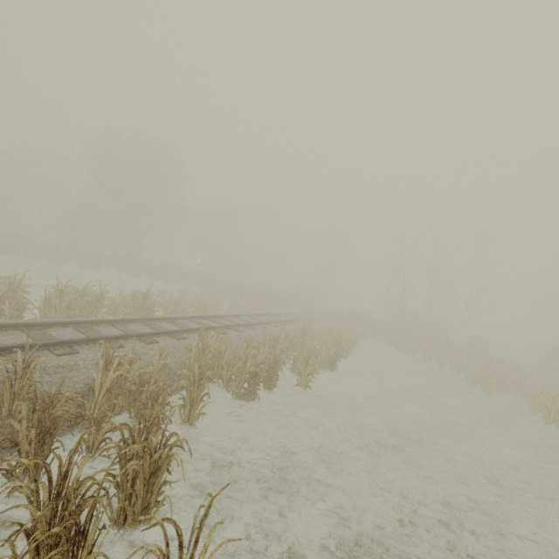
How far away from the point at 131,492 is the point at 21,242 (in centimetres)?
2680

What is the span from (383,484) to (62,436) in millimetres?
6978

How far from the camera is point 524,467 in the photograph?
29.6ft

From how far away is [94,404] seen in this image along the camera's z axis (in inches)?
227

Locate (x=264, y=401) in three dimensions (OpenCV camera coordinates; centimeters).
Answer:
(-51, 408, 937)

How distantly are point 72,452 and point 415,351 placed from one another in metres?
22.7

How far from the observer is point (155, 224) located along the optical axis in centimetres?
3325

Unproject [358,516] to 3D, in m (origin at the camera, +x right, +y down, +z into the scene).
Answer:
(1.55, 4.65, 5.48)

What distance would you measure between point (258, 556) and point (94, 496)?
8.69 feet

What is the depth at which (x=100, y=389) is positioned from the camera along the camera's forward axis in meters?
5.79

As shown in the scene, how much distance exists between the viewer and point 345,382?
518 inches

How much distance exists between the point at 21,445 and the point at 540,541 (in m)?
9.96

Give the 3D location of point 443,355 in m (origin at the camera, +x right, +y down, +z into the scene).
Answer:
(11.17, 5.21, 19.06)

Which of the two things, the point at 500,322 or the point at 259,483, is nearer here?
the point at 259,483

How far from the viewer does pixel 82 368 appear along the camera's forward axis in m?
6.73

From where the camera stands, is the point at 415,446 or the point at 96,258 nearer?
the point at 415,446

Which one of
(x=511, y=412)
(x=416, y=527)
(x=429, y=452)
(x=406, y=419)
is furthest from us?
(x=511, y=412)

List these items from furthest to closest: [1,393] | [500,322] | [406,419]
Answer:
[500,322] > [406,419] > [1,393]

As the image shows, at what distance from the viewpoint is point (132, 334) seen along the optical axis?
881 cm

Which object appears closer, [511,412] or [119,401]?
[119,401]

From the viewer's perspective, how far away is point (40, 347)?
6758mm

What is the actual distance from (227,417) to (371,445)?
4.28 meters
